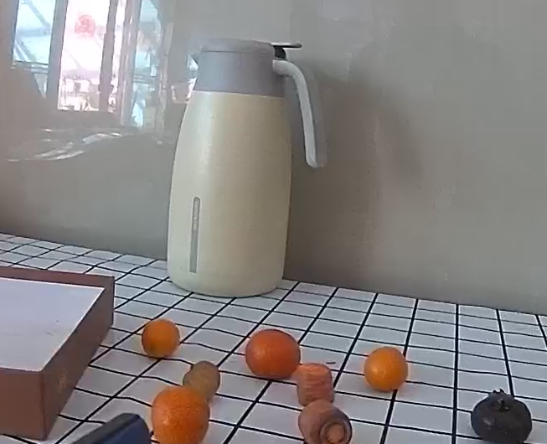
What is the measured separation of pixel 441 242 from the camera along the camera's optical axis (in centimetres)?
73.7

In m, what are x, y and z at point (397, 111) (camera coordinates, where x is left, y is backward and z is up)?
(-0.147, -0.734, 0.135)

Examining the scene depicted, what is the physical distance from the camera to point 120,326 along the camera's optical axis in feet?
1.854

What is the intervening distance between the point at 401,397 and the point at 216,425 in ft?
0.489

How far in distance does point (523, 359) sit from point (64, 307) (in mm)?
433

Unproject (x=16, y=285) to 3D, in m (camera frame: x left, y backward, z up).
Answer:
(0.243, -0.552, -0.055)

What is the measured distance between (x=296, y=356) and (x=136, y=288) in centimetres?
26.7

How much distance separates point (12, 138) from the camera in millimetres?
903

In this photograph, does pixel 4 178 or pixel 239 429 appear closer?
pixel 239 429

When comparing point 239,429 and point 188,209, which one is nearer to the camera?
point 239,429

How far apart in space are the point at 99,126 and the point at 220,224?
0.308 m

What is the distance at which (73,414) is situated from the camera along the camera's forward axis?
394mm

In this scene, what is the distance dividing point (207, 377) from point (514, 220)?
0.450 meters

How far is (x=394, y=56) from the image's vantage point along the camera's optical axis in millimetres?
727

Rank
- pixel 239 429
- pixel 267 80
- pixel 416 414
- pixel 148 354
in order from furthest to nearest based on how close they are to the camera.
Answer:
pixel 267 80 → pixel 148 354 → pixel 416 414 → pixel 239 429

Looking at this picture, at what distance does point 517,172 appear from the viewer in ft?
2.301

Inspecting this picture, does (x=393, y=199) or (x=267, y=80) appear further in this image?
(x=393, y=199)

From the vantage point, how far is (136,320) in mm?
588

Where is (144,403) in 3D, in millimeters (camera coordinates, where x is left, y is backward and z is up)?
(93, -421, -125)

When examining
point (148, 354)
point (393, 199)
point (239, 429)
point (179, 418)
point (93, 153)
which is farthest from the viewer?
point (93, 153)

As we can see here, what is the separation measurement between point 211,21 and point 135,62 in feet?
0.399

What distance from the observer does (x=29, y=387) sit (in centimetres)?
35.0

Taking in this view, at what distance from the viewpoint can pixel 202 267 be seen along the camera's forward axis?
0.667 metres
